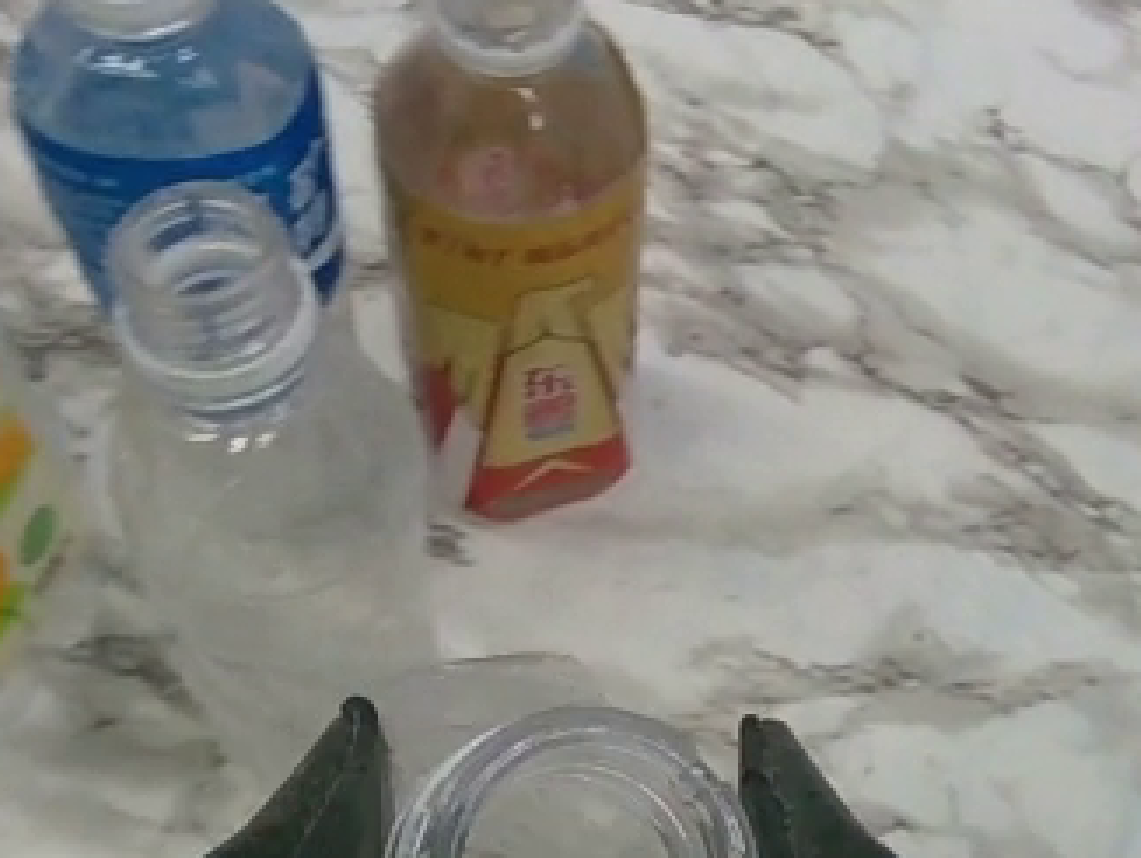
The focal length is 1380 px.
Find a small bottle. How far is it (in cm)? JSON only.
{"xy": [264, 443], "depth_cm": 22.9}
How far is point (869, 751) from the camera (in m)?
0.40
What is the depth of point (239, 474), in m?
0.23
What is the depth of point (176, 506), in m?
0.24
